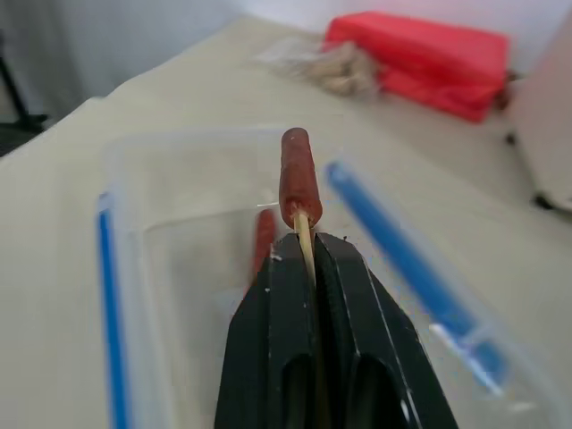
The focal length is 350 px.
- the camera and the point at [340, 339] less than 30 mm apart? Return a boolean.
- false
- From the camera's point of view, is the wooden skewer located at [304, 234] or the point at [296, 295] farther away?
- the wooden skewer located at [304, 234]
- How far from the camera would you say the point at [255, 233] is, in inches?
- 10.3 in
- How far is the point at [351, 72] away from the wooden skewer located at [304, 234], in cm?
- 42.8 cm
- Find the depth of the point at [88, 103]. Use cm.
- 38.9 cm
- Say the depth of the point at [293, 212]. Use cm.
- 10.9 cm
